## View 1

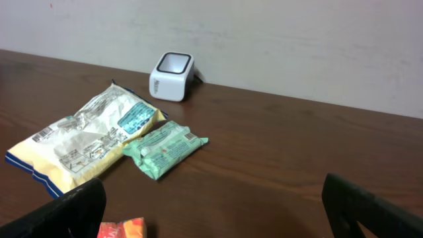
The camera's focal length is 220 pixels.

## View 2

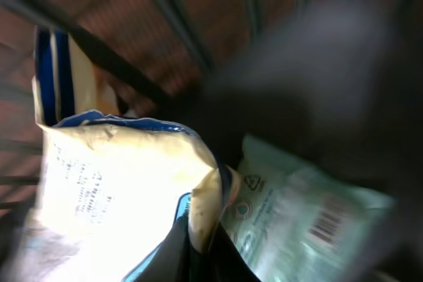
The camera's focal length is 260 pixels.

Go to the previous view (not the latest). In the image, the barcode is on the left.
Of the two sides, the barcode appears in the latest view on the right.
